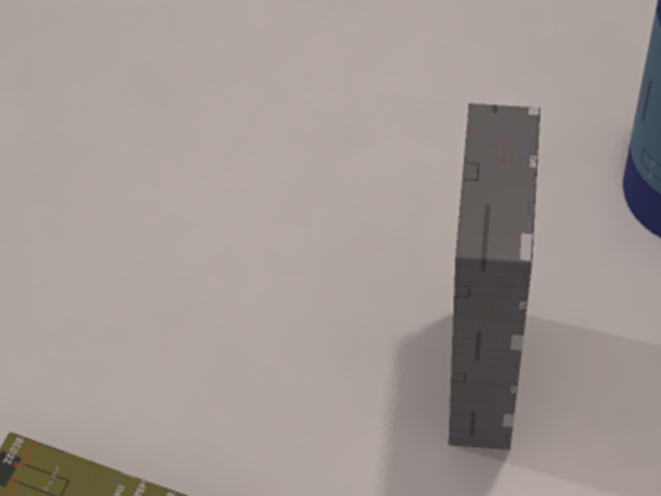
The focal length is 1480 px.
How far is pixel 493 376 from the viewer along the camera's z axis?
0.735 metres

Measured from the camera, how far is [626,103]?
93.2cm

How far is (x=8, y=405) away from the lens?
835mm

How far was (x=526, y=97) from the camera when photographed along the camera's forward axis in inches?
36.96

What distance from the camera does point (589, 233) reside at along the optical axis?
0.879m

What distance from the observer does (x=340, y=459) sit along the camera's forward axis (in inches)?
31.69

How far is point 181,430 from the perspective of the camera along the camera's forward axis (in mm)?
820

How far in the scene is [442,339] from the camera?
84.4 cm
